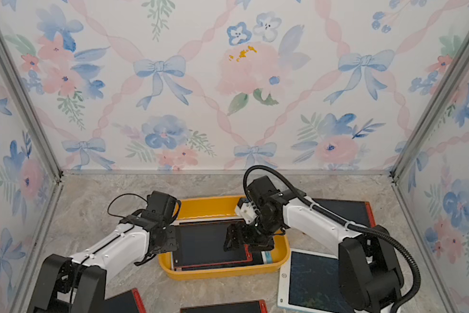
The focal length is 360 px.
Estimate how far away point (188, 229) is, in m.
1.083
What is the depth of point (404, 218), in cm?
112.0
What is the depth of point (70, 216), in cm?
111.5
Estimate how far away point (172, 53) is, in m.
0.950
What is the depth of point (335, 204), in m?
1.153
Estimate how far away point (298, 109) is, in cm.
107.7
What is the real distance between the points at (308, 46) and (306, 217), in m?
0.505
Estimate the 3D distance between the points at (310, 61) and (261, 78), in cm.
13.4
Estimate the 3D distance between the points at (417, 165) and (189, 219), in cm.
77.0
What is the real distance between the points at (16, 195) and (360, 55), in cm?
103.1
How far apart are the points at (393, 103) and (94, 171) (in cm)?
97.6
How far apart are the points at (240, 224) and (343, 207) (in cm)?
41.5
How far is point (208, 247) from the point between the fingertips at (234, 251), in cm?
8.1
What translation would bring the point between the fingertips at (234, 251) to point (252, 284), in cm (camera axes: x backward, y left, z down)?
3.1, -4.4, 8.4
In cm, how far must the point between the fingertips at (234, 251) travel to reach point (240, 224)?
11.1
